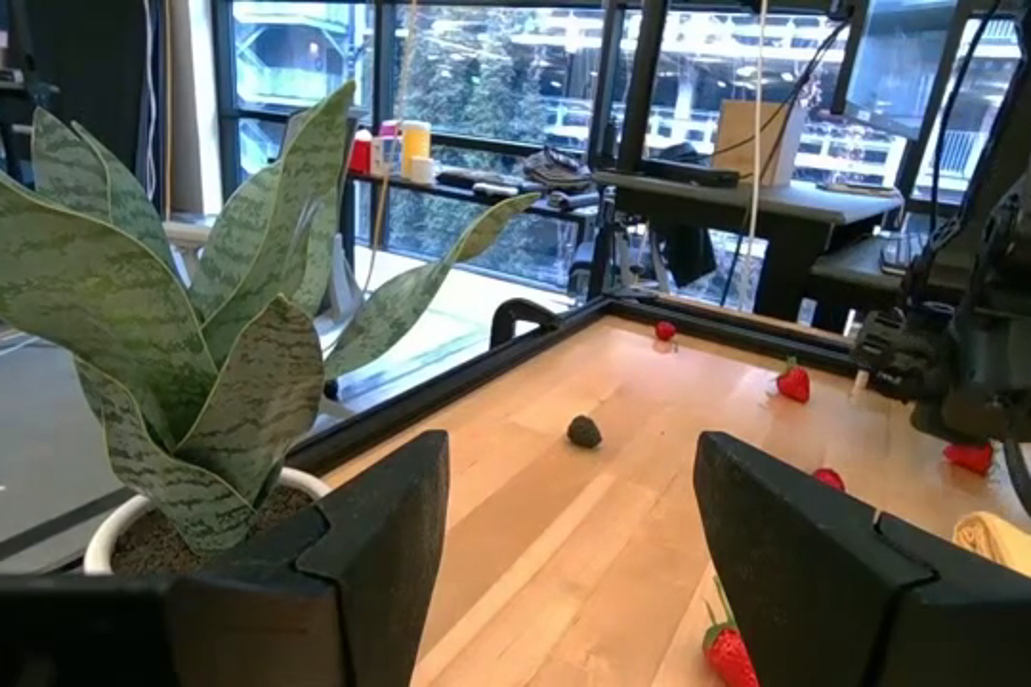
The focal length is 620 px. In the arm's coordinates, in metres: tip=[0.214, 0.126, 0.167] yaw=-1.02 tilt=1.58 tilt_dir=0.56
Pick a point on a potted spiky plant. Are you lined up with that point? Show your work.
Potted spiky plant: at (203, 371)
Going straight down, the gripper lands: below the image
Offset right in the image ≈ -0.104 m
Offset up in the image ≈ 0.077 m
Image right, in the arm's axes = (cos(yaw), sin(yaw)) = (cos(-1.02), sin(-1.02)) = (0.523, -0.852)
Image up, in the arm's axes = (-sin(yaw), cos(yaw)) = (0.852, 0.523)
Move = offset right * image right + offset up * image up = -0.104 * (0.523, -0.852) + 0.077 * (0.852, 0.523) = (0.011, 0.129) m
Target = tip + move = (0.214, 0.126) + (0.011, 0.129) = (0.225, 0.255) m
Length of the move = sqrt(0.011^2 + 0.129^2) = 0.129 m
Lined up (within 0.02 m)? 0.129 >= 0.02, so no
